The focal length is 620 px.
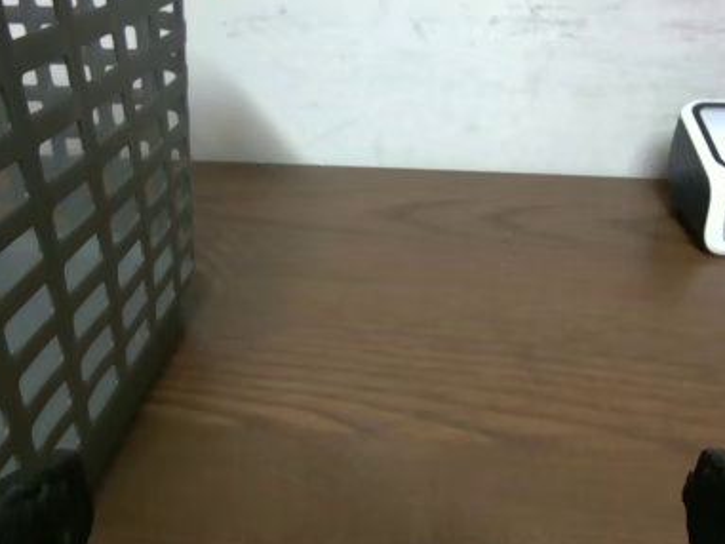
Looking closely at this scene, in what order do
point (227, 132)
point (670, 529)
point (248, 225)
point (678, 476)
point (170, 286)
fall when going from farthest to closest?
point (227, 132)
point (248, 225)
point (170, 286)
point (678, 476)
point (670, 529)

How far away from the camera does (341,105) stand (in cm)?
59.2

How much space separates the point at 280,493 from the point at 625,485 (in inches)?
6.46

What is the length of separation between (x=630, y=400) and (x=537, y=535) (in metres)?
0.109

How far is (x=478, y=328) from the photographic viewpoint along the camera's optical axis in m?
0.396

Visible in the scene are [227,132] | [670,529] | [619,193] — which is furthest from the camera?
[227,132]

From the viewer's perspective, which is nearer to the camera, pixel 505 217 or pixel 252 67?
pixel 505 217

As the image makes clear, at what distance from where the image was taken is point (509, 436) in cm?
31.9

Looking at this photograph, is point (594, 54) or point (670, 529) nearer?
point (670, 529)

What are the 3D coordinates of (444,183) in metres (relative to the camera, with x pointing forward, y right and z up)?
(0.581, 0.077, 0.084)

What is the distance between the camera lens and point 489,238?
49.5cm

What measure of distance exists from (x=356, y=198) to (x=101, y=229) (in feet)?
1.048

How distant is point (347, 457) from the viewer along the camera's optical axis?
0.309 m

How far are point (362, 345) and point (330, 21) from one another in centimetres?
32.1

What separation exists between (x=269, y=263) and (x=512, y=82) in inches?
11.16

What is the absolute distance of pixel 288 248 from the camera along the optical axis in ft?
1.594

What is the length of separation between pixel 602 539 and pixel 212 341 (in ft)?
0.805

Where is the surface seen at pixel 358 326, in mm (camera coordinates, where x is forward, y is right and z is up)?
(400, -2, -35)

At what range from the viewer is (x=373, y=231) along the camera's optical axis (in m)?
0.507

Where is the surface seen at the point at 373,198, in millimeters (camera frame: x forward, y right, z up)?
(559, 11, 66)

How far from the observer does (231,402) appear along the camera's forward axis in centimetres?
34.4

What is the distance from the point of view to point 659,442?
313 millimetres

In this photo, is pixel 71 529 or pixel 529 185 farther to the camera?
pixel 529 185
